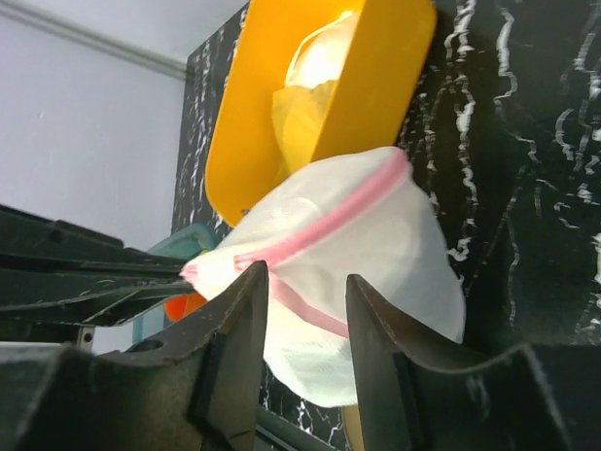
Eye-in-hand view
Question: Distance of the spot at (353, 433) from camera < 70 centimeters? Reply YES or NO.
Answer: YES.

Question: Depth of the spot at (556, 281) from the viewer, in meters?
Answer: Roughly 0.283 meters.

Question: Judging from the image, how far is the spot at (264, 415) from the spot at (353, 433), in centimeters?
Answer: Roughly 24.7 centimeters.

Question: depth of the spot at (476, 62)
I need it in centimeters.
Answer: Roughly 35.4 centimeters.

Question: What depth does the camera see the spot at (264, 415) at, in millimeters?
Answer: Roughly 550 millimeters.

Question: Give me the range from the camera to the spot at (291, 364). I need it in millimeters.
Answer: Roughly 234 millimeters.

